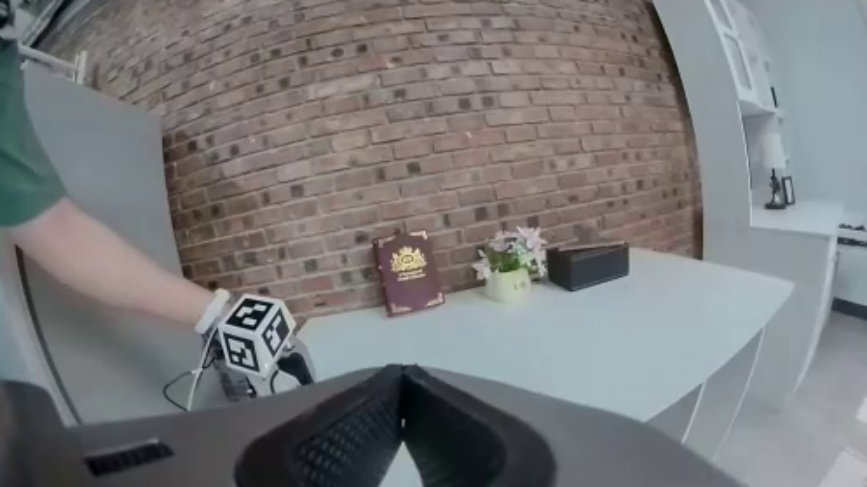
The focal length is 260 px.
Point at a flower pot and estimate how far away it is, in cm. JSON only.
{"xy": [501, 287], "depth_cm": 66.3}
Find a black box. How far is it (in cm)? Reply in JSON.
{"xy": [576, 267], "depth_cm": 60.4}
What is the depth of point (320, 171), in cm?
76.9
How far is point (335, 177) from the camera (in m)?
0.77
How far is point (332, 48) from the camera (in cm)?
72.8
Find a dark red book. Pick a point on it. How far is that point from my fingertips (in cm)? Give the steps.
Where the fingertips would meet: pixel (385, 359), depth ≈ 10.7 cm
Dark red book: pixel (405, 259), depth ≈ 73.3 cm
Forward = object depth − fingertip depth = 73.3 − 10.7 = 62.6 cm
Right of the fingertips ≈ 1.6 cm
Down from the fingertips ≈ 1.3 cm
Distance = √(forward² + right² + down²) = √(62.6² + 1.6² + 1.3²) = 62.6 cm
